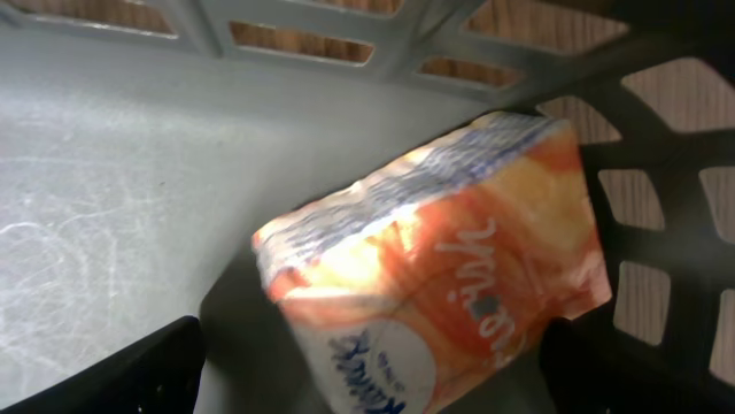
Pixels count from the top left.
Question: What do the fingertips have to move, sideways, up/down and forward/back, to reach the snack bag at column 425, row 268? I need it in centimeters.
Answer: Right: 1.2 centimetres, up: 2.6 centimetres, back: 0.6 centimetres.

